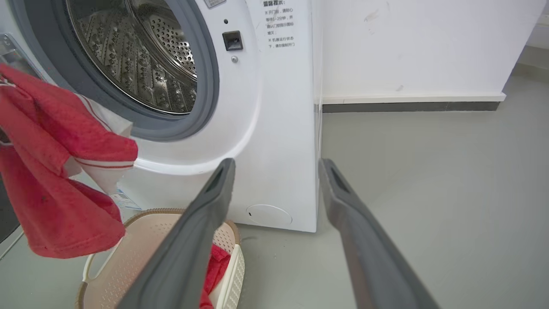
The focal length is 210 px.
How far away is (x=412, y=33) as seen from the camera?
0.677 meters

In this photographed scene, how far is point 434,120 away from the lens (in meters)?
0.801

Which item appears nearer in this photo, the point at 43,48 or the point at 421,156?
the point at 43,48

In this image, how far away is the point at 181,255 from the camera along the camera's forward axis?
0.061 m

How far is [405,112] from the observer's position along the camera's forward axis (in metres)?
0.869

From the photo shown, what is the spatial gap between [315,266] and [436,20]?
32.16 inches

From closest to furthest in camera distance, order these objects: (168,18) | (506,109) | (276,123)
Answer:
(276,123) < (168,18) < (506,109)

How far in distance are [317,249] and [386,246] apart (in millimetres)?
516

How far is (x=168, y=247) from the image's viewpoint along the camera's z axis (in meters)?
0.063

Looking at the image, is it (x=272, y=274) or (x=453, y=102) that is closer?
(x=272, y=274)

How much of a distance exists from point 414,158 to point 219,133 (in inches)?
25.52

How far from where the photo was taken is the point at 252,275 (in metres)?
0.506

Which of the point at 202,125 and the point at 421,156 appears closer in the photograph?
the point at 202,125

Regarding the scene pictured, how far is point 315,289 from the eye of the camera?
46.4 centimetres

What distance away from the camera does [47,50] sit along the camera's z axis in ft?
1.113

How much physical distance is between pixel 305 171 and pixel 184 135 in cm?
23.8

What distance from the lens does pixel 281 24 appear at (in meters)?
0.224

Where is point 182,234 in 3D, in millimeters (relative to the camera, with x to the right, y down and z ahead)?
(-29, 26, 67)

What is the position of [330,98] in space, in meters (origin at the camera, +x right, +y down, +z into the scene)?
(0.249, -0.233, 0.912)

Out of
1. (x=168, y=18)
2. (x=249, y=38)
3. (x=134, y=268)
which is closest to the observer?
(x=249, y=38)

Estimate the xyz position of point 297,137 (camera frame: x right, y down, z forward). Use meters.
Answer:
(0.037, -0.022, 0.328)

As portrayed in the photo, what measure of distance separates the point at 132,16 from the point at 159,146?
1.551 ft

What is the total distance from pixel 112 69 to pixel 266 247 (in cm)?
58.3
